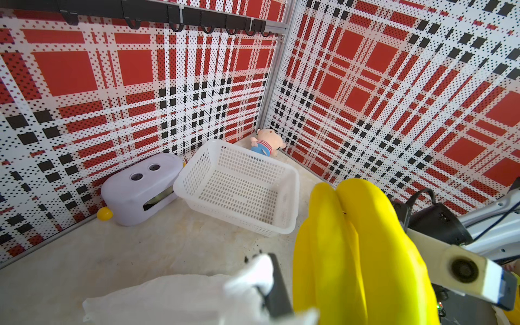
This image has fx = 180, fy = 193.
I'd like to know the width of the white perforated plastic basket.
253 mm
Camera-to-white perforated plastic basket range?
678 mm
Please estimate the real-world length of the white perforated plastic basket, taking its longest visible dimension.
356 mm
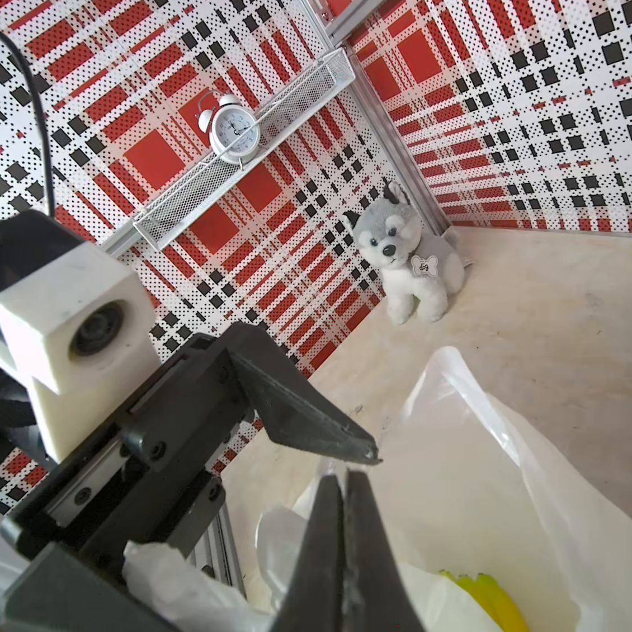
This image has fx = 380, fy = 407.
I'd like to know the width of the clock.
84 mm
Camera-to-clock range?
609 mm
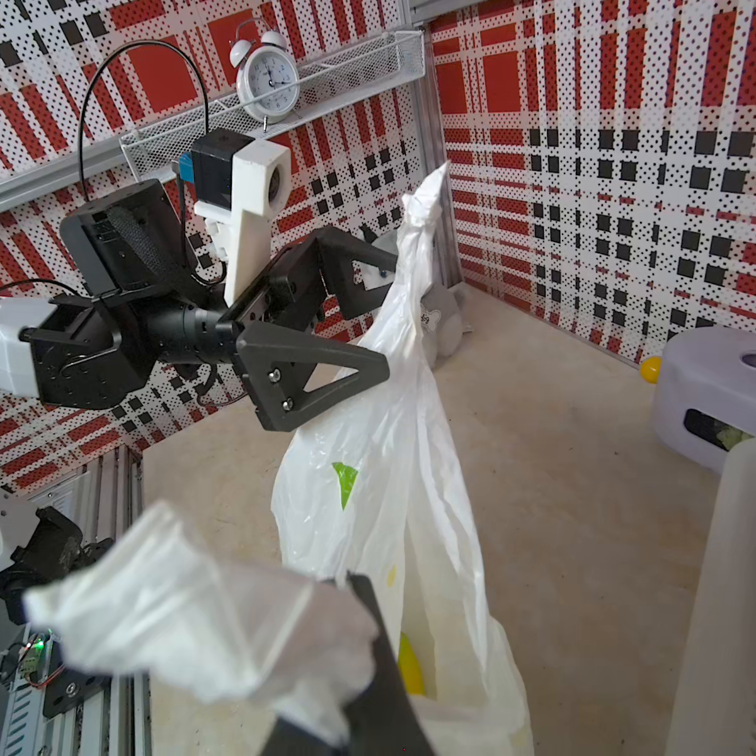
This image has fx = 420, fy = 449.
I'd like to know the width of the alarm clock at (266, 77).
85 mm
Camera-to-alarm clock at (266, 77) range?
566 mm
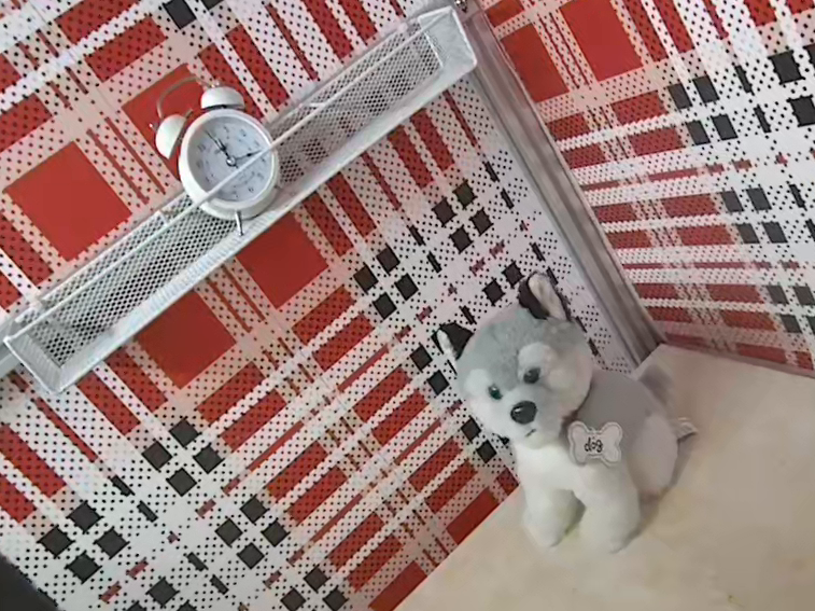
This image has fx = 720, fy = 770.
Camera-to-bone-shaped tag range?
626 mm
